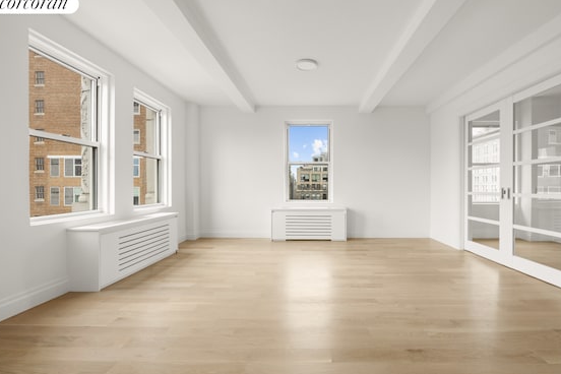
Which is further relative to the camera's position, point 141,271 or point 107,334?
point 141,271

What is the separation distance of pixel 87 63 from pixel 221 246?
131 inches

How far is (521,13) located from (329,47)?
186cm

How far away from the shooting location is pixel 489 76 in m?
4.04

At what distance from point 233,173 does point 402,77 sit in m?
3.65

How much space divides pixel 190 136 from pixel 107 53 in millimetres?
2651

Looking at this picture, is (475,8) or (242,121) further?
(242,121)

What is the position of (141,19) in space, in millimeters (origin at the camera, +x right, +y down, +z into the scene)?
(-1343, -1623, 3160)

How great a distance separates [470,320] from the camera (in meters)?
2.32

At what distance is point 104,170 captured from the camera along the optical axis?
3.90 metres

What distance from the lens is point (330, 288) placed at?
10.4 feet

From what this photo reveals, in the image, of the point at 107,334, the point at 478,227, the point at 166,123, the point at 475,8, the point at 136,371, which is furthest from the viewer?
the point at 166,123

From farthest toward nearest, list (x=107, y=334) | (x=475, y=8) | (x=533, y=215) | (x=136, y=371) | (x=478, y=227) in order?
(x=478, y=227) → (x=533, y=215) → (x=475, y=8) → (x=107, y=334) → (x=136, y=371)

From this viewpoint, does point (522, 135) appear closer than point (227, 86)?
Yes

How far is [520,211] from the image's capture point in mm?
3676

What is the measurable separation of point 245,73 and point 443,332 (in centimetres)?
404

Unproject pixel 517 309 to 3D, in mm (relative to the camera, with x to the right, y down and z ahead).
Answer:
(1963, 1013, 2518)

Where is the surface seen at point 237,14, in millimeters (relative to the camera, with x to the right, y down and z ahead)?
(-404, -1628, 3037)

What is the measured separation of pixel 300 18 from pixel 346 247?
12.0 feet

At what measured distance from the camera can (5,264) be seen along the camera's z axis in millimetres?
2526

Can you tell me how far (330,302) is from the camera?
109 inches

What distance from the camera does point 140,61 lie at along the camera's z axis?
4.29 meters

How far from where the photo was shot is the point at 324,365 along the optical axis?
176 cm
